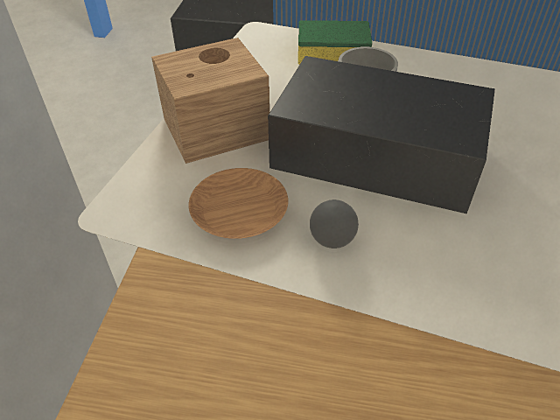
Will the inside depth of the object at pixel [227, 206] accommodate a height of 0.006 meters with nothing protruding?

yes

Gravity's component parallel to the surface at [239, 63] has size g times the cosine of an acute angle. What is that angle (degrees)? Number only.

90

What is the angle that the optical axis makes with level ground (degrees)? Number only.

46

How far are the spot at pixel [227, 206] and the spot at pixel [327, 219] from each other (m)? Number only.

0.102

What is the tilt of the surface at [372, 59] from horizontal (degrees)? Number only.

89

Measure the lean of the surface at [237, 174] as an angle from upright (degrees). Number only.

45

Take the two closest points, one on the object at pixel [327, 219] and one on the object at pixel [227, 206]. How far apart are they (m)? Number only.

0.024

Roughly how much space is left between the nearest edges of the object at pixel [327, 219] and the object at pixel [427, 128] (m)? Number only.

0.047

